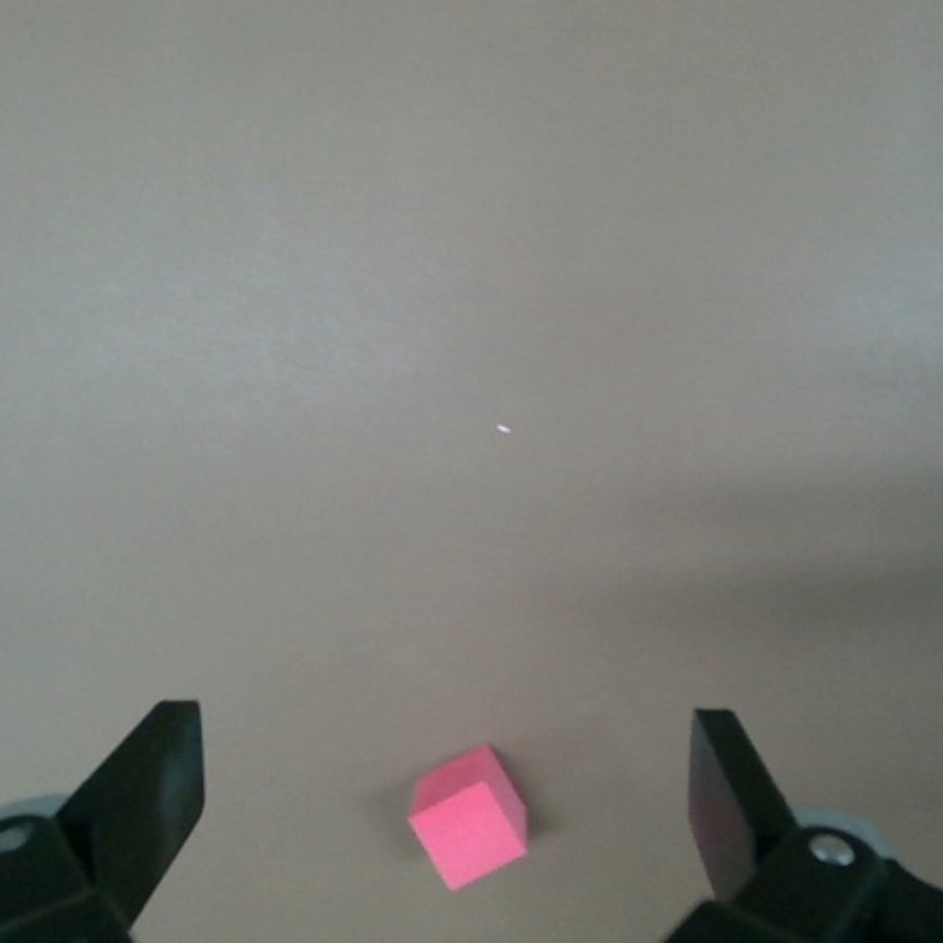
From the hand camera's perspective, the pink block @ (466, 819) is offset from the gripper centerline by 9.2in down.
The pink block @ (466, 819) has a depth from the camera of 22.2in.
